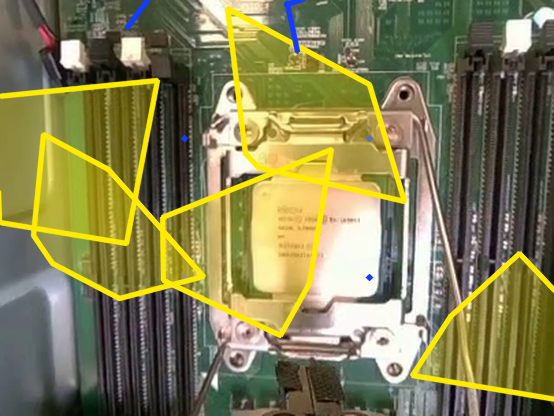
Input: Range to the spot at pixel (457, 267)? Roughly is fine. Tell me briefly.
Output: Depth: 179mm.
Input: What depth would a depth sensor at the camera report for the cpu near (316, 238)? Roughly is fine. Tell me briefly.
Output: Close to 178mm.
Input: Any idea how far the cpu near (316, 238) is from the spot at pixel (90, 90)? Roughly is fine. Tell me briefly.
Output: That's roughly 93mm.
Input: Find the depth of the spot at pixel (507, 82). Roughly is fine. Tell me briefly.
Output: The depth is 168mm.
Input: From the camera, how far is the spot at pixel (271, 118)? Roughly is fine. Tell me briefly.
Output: Looks like 178mm.
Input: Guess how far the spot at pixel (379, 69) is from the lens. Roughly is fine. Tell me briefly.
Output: It's about 177mm away.
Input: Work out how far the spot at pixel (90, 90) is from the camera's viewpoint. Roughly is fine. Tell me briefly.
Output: It's 185mm away.
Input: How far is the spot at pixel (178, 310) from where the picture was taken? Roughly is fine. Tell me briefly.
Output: Maybe 192mm.
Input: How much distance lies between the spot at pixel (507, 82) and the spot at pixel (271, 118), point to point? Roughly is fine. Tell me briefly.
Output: It comes to 74mm.
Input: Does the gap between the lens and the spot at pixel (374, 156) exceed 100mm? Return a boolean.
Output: True
